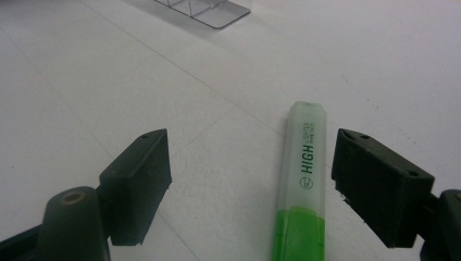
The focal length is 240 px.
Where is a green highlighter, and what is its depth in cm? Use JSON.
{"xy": [300, 223], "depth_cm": 11.8}
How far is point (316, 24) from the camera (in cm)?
25.8
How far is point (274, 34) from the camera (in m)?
0.248
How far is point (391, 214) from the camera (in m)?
0.070
